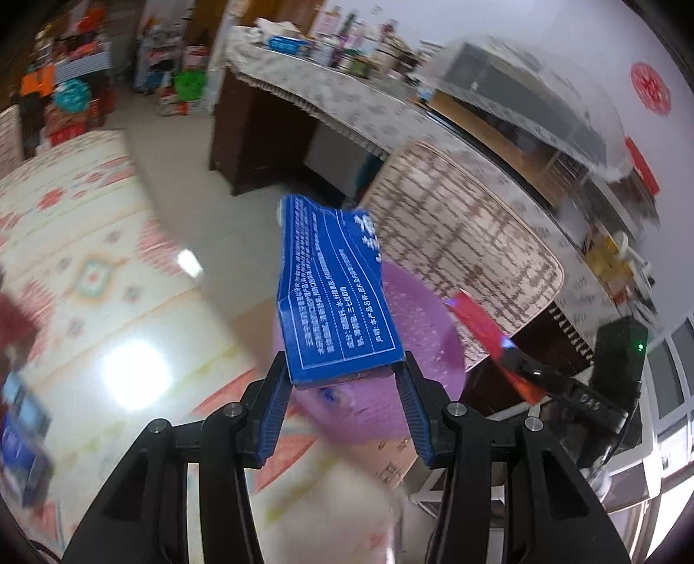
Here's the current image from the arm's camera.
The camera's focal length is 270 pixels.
Which has more distance from the camera: pixel (332, 504) or pixel (246, 257)? Reply in plain English.
Answer: It's pixel (246, 257).
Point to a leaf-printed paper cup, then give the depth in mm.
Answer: This photo doesn't show any leaf-printed paper cup.
Which is closer: pixel (222, 393), the purple plastic bin? Reply in plain English.
Answer: Pretty sure it's pixel (222, 393).
How far from the camera would you say the cloth-covered table at (412, 124) is, in mm? Reply in plain English.
Answer: It's 664 mm away.
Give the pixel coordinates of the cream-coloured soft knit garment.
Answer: I don't see the cream-coloured soft knit garment anywhere in the frame.
Is there a flattened blue carton in this image? Reply YES or NO.
Answer: YES
Are the camera and pixel (166, 414) less than 80 mm apart? Reply YES or NO.
Answer: NO
